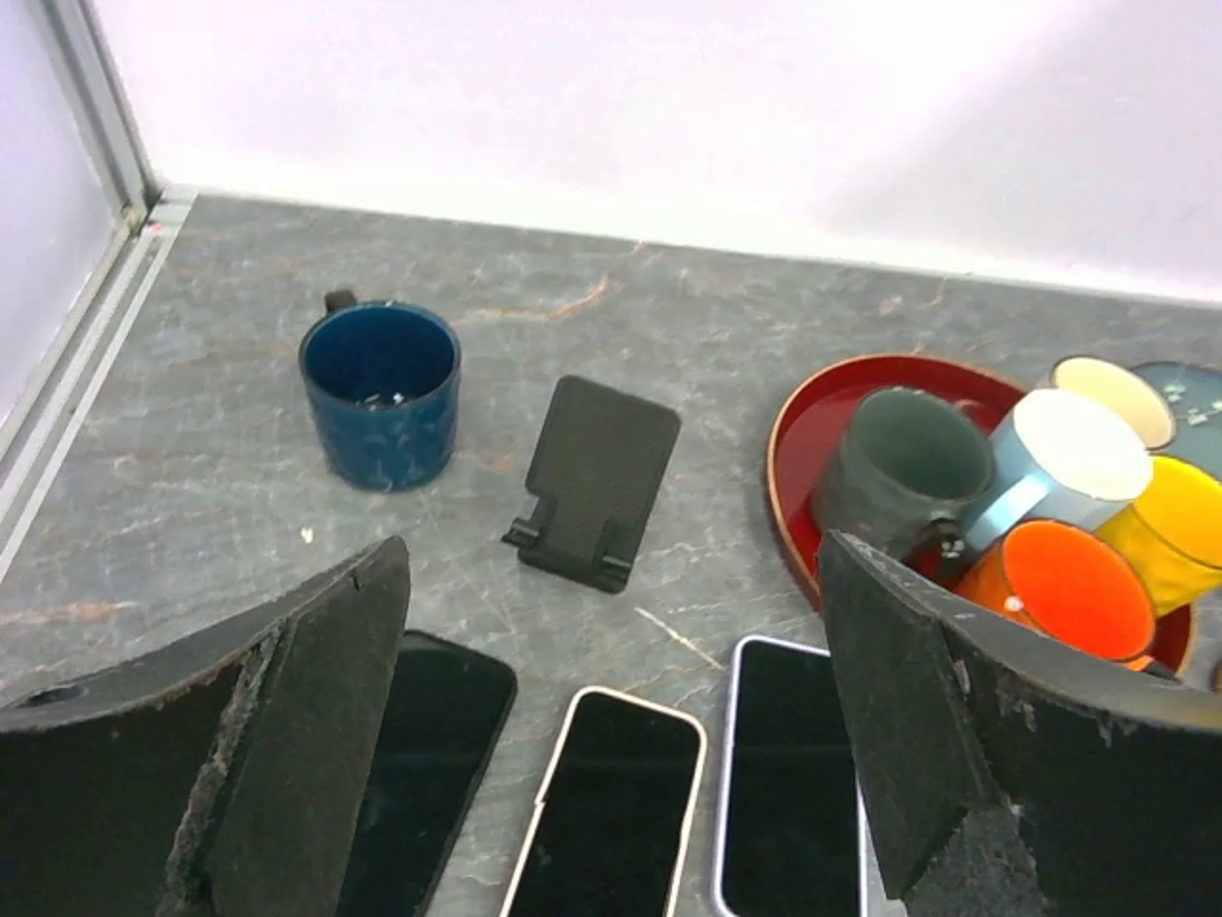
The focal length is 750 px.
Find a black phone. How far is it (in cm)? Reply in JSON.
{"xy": [451, 692], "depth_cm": 39.2}
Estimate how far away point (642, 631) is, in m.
0.441
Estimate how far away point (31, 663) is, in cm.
37.3
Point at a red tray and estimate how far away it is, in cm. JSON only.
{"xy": [808, 428], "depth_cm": 55.9}
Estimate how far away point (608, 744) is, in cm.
38.5
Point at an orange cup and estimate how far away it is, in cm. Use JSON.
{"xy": [1051, 574], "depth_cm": 40.6}
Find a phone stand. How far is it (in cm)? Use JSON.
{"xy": [604, 447], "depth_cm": 39.3}
